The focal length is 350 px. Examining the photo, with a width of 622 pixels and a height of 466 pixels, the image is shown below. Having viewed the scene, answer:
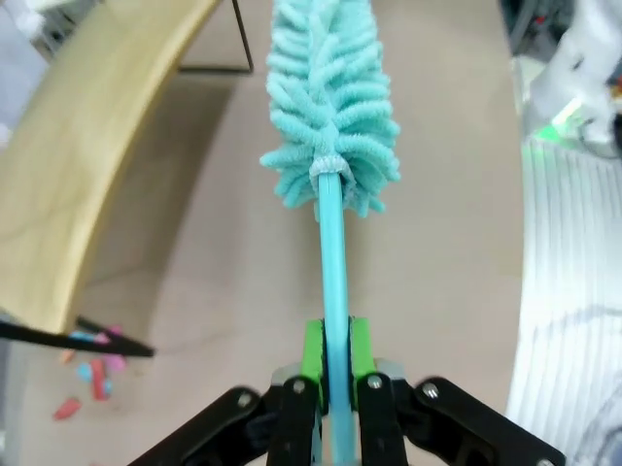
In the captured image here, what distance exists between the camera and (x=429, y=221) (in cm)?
38.6

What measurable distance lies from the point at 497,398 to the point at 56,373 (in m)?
0.530

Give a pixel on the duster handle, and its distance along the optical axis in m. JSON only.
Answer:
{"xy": [335, 282], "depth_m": 0.134}

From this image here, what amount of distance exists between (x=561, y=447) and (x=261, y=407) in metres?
0.583

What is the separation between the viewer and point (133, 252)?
394 mm

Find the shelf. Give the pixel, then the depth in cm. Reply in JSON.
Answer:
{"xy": [88, 146], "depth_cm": 25.4}

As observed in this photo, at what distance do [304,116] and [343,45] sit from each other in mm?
55

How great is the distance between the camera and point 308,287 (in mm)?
369

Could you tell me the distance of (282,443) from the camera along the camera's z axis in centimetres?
8.1

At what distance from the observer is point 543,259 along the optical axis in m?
0.505

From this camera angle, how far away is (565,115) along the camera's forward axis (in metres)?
0.540

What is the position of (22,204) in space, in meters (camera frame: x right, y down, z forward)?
(-0.266, -0.032, 0.241)

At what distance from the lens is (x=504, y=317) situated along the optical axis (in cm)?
34.4

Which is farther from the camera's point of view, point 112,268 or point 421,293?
point 112,268

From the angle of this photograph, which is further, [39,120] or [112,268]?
[112,268]

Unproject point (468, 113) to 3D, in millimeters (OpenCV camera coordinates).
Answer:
(213, -174, 434)

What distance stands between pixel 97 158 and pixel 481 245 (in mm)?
398

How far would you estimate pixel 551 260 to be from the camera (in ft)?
1.652

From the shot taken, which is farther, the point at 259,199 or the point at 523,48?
the point at 523,48
